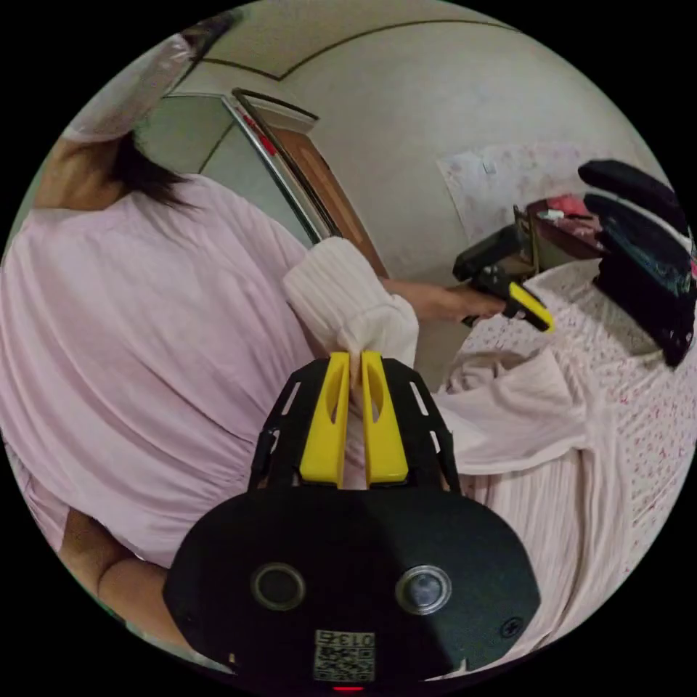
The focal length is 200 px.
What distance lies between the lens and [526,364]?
0.34 metres

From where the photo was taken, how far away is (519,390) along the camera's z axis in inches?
12.37
